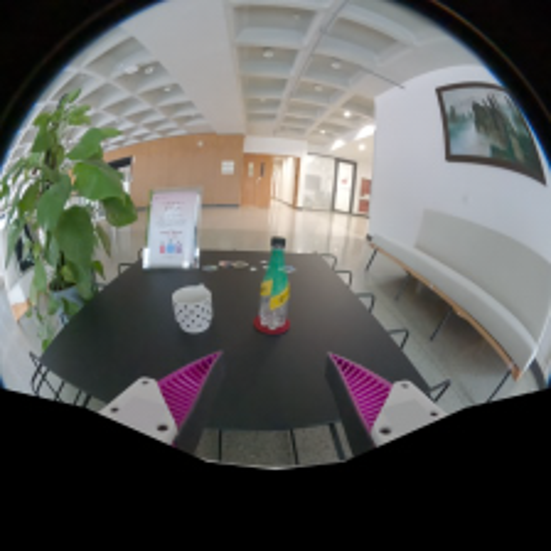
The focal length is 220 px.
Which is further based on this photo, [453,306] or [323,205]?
[323,205]

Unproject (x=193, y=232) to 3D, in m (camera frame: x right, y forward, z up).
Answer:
(-0.327, 0.798, 0.168)

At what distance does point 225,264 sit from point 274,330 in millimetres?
486

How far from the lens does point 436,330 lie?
3.256 feet

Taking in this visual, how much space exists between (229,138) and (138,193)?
11.942ft

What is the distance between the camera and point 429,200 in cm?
203.3

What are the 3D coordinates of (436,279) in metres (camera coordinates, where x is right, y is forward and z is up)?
(1.057, 1.119, -0.028)

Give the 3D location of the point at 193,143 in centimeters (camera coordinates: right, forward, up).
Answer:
(-277.4, 585.0, 439.7)

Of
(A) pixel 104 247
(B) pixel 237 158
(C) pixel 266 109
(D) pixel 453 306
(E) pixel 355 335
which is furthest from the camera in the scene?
(B) pixel 237 158

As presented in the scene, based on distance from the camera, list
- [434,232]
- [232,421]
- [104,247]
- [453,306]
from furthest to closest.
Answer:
1. [434,232]
2. [453,306]
3. [104,247]
4. [232,421]

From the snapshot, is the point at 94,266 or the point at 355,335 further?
the point at 94,266

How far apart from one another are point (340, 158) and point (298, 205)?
7.680 ft

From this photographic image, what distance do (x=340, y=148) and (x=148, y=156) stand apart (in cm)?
670.8

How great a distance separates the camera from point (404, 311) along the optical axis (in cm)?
138.9

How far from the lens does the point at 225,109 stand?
398.5cm

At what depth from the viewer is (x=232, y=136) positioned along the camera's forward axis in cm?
604.6

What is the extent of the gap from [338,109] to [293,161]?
9.893 ft

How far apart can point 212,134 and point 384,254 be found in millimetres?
6834

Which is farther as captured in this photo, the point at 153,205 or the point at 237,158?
the point at 237,158

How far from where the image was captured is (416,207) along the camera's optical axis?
2296mm

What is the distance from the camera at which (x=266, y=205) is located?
734.6 cm

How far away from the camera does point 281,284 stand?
0.46 m

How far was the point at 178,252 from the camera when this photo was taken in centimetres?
79.3
